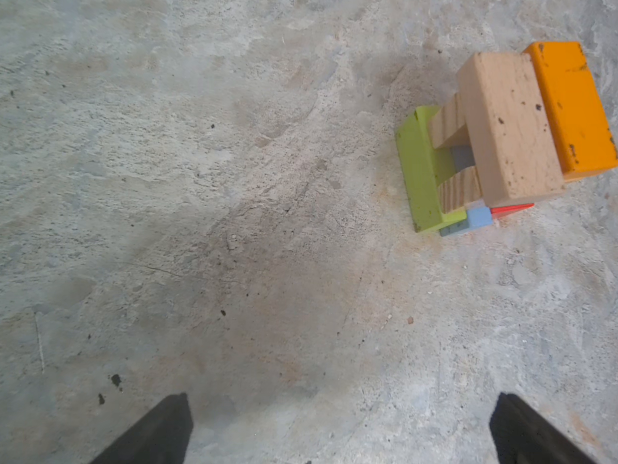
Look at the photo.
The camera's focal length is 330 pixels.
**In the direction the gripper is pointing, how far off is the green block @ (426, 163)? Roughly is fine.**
Approx. 11 cm.

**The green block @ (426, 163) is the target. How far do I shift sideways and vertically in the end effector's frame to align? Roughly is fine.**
Move 5 cm to the right and 3 cm up.

